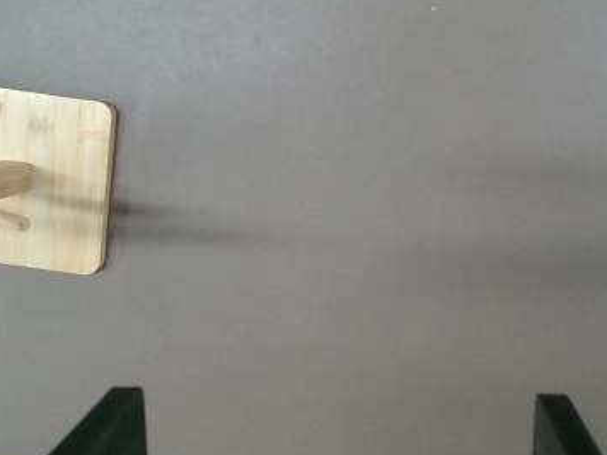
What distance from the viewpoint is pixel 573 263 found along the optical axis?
0.600 meters

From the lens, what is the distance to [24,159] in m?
0.624

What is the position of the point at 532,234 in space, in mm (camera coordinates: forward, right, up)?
(598, 214, -7)

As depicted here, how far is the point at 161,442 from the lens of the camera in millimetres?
680

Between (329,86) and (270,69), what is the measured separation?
5.6 centimetres

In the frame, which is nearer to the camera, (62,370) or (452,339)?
(452,339)

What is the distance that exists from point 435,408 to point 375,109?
29.3 cm

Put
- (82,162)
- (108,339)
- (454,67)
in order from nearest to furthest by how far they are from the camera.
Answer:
(454,67) < (82,162) < (108,339)

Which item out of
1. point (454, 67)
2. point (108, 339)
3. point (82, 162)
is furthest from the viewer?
point (108, 339)

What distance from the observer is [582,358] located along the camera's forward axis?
61.7cm

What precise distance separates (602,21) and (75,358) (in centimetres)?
58.4

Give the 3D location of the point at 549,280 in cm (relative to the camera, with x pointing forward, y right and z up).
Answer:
(60.5, 23.2, -5.0)

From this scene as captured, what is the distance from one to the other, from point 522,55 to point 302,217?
0.249m

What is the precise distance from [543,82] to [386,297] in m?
0.246

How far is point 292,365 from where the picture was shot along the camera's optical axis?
64.9cm

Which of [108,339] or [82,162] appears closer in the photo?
[82,162]

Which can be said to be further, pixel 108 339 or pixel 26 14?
pixel 108 339

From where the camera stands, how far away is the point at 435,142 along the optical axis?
59.1cm

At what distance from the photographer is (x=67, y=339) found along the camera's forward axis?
2.189ft

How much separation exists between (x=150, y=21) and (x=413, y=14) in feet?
0.768

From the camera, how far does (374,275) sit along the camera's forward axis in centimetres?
62.2

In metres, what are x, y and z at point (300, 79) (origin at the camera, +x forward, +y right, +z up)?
(0.592, -0.002, 0.134)

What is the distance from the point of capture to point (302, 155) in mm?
606
